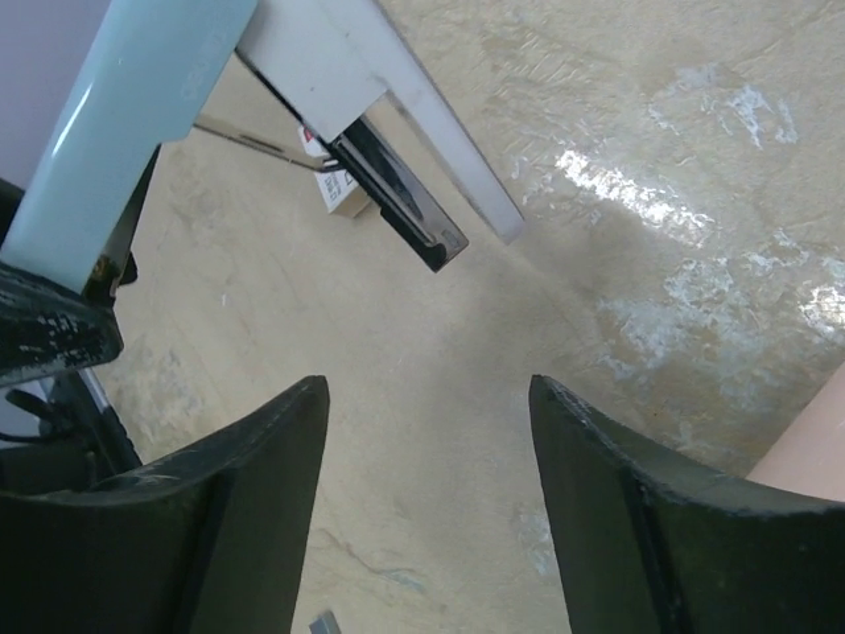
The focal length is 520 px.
Input: how far forward must the claw go to be level with the black track located at (x=396, y=198)
Answer in millimeters. A rough figure will do.
Output: 22mm
Input: Is the black track located at (x=396, y=198) within 34mm of the gripper's line of approach? Yes or no?
Output: no
